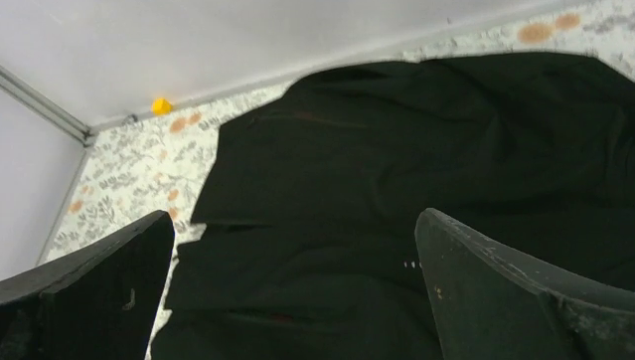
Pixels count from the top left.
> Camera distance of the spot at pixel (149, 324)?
~125 mm
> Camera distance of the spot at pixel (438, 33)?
~654 mm
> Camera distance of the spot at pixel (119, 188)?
~785 mm
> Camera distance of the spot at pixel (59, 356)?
~78 mm
